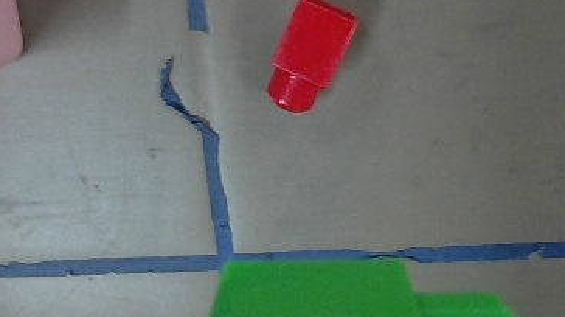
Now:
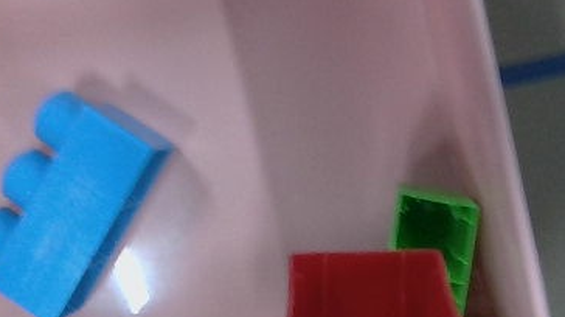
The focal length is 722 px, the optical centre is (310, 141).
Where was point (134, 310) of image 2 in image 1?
out of view
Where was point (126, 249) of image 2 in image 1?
out of view
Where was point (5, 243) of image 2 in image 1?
out of view
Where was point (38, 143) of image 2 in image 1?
out of view
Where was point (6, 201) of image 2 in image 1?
out of view
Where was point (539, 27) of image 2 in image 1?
out of view
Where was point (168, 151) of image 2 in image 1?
out of view
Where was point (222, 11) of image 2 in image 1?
out of view
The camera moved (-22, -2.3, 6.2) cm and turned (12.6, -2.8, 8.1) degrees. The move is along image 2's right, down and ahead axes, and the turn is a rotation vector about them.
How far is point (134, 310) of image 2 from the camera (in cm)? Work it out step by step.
In image 1: out of view, so can't triangulate
Depth by eye ~ 35.5 cm
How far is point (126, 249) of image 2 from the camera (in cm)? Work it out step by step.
In image 1: out of view, so can't triangulate
Depth by eye ~ 35.3 cm
